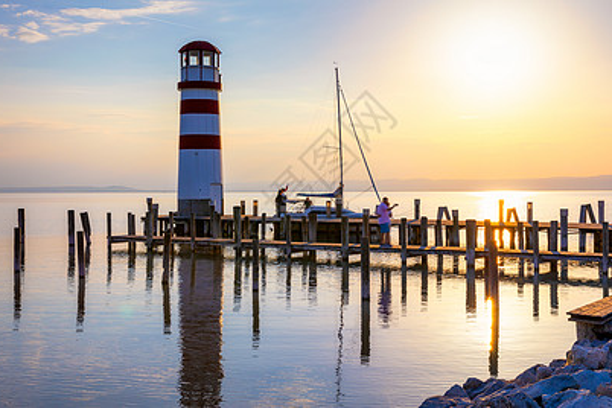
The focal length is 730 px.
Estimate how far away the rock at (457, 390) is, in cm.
1179.7
